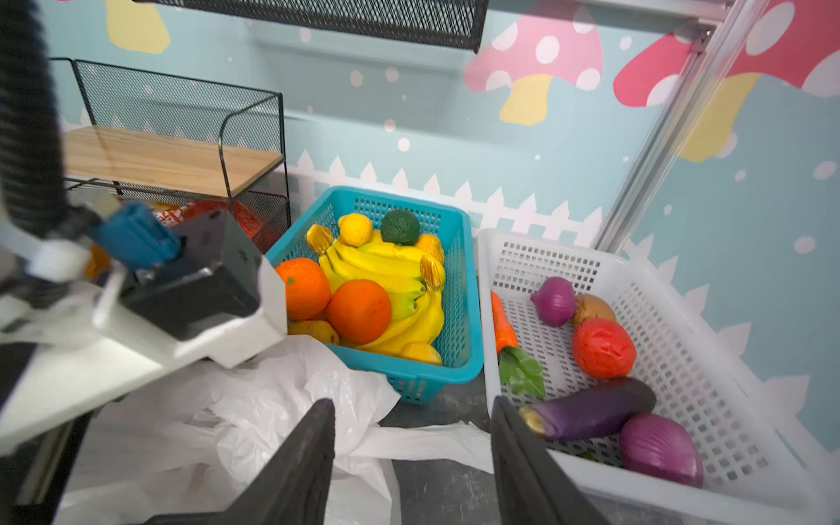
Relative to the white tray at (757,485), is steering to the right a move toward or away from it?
Toward.
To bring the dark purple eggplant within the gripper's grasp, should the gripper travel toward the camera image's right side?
Yes.
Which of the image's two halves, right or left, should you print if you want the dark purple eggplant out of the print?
Left.
